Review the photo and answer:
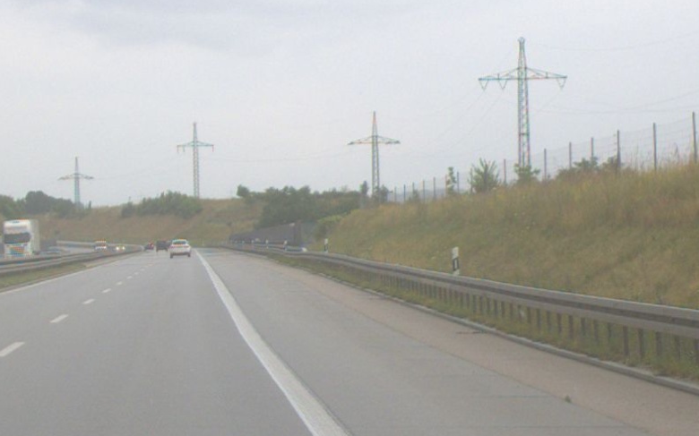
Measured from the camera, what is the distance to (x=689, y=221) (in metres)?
55.7

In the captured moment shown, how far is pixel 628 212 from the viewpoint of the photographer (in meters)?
64.7

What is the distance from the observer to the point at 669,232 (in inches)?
2221

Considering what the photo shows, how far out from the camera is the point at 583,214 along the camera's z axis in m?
72.0

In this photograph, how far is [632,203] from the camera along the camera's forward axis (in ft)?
212
